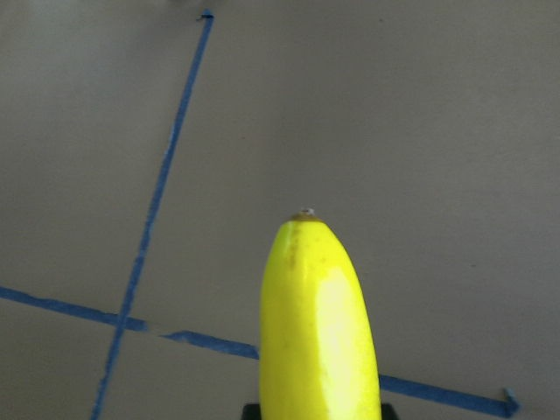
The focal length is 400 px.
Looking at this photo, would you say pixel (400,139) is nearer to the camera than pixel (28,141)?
Yes.
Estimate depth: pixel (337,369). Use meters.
0.116 m.
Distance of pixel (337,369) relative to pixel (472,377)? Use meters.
0.211 m.
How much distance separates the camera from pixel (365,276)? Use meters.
0.318 m.
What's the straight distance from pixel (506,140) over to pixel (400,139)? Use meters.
0.082 m.
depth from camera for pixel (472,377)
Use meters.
0.278 m.
